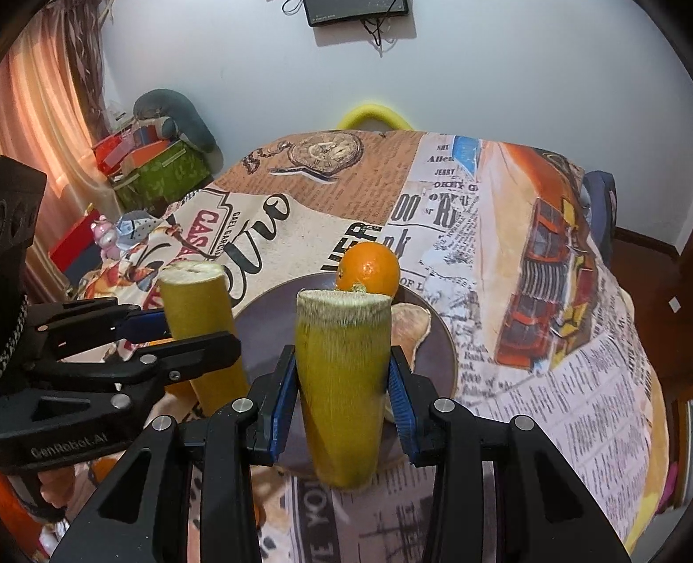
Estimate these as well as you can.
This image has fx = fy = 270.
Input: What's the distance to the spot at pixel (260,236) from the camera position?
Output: 33.1 cm.
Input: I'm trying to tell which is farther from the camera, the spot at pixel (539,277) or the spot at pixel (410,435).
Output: The spot at pixel (539,277).
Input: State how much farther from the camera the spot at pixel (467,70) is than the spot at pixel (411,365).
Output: 56.2 cm.
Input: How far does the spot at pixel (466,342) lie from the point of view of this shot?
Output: 21.0 cm.
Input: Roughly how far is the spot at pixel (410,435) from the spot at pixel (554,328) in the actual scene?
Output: 21.2 cm.
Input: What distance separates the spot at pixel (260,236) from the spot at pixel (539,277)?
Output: 32.9 cm.
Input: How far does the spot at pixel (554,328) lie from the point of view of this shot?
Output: 19.4 cm.
